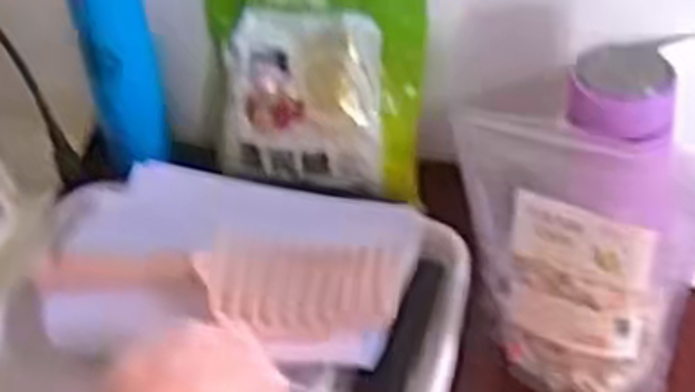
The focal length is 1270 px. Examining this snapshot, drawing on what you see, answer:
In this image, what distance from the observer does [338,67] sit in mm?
900

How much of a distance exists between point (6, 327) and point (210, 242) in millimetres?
155

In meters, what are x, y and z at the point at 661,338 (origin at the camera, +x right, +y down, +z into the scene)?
(0.185, 0.084, 0.748)

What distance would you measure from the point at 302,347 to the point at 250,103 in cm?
21.2

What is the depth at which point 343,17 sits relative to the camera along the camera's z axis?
2.908 ft

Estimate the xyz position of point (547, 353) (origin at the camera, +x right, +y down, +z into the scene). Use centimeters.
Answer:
(12.4, 9.8, 78.7)

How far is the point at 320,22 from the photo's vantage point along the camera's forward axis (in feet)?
2.937

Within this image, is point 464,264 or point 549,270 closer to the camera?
point 549,270

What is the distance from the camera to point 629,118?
2.392 ft

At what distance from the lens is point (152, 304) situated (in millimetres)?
801

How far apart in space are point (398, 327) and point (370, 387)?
4.7cm

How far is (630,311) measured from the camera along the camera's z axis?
0.730 metres

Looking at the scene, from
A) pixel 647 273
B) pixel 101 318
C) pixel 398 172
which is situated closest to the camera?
pixel 647 273

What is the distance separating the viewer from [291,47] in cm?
90.7

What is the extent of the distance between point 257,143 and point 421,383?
0.235 meters

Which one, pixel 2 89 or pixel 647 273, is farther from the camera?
pixel 2 89

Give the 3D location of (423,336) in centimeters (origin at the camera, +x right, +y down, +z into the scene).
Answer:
(4.9, 9.1, 81.7)

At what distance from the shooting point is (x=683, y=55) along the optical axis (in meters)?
0.849

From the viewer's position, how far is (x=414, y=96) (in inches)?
35.64

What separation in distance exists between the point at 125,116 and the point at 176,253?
0.179 m

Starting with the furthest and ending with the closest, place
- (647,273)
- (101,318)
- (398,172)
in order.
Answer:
(398,172) → (101,318) → (647,273)

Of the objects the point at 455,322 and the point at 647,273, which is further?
the point at 455,322

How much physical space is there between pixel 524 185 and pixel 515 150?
0.021m
